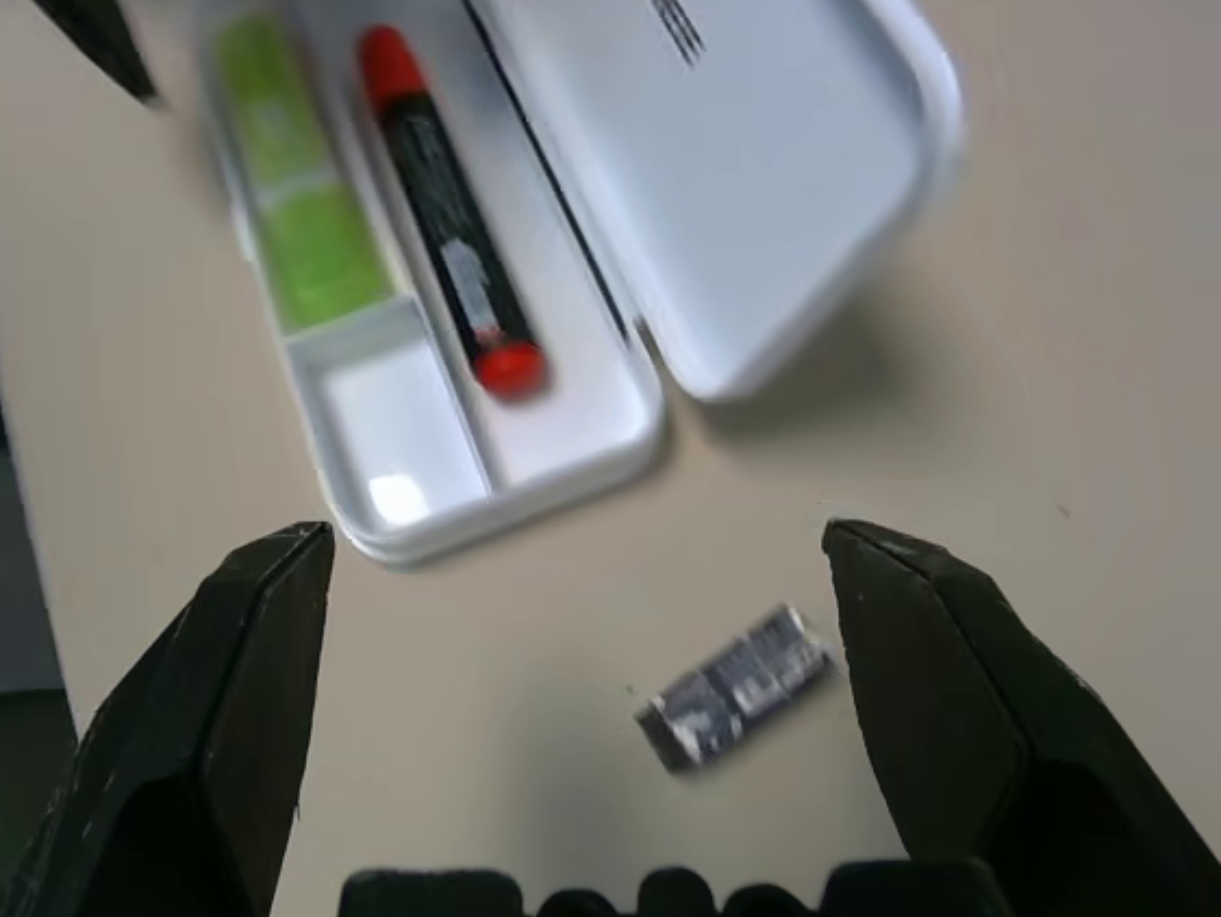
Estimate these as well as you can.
Since the case at (696, 157) won't move, the lime-green highlighter at (320, 255) must go to the right in the image to meet it.
The case at (696, 157), when compared with the marker at (489, 318) in the photo, sits on the right.
